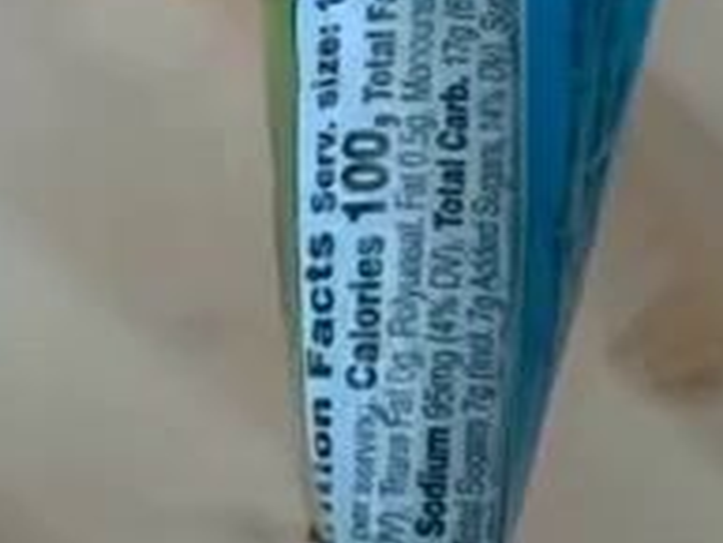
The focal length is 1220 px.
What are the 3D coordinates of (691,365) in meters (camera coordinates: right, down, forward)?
(0.048, 0.014, 0.180)

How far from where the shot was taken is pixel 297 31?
84 millimetres

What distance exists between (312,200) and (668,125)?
0.10 metres

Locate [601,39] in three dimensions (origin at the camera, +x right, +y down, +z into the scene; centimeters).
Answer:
(1.6, -1.6, 8.6)

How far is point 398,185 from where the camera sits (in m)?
0.08

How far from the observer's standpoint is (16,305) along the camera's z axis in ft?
0.59

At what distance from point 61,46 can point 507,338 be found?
11.1 centimetres

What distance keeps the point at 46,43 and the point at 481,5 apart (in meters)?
0.11

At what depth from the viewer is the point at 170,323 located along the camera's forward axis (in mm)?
180

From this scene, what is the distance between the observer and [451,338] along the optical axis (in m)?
0.08

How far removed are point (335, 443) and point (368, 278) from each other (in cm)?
1.2

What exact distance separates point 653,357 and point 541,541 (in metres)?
0.03

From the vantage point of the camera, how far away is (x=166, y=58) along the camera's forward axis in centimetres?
17.4

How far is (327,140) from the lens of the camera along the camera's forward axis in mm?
83

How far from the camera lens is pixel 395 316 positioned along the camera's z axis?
82 millimetres

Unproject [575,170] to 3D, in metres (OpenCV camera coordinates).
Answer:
(0.014, -0.007, 0.085)

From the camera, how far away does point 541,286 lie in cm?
8.4

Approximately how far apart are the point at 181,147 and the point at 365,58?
0.10m
